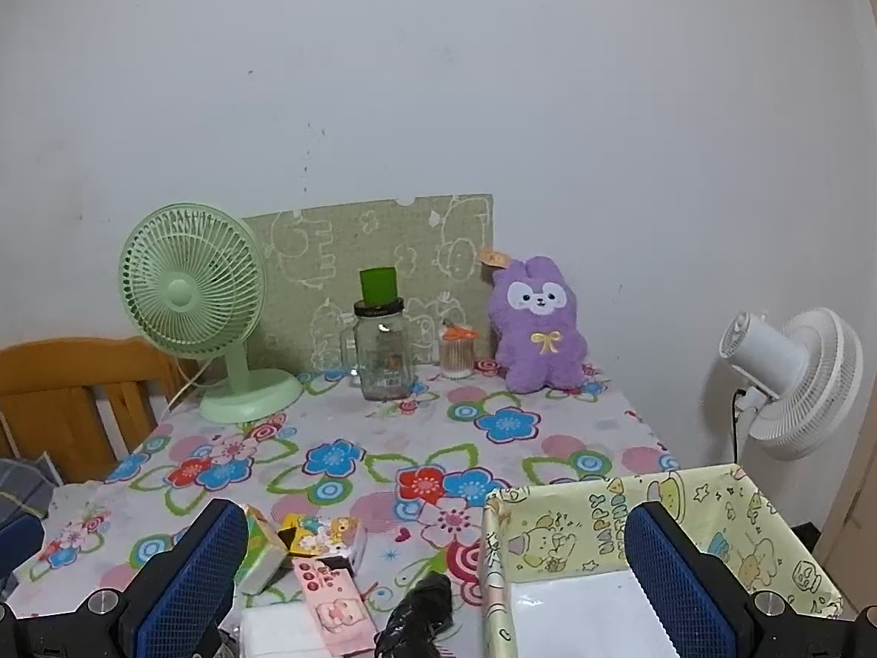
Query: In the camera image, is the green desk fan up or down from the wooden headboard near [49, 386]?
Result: up
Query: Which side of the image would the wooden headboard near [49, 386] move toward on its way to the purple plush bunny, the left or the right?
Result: right
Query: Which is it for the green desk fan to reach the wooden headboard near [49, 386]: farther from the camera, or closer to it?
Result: farther
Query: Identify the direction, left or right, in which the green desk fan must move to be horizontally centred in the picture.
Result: right
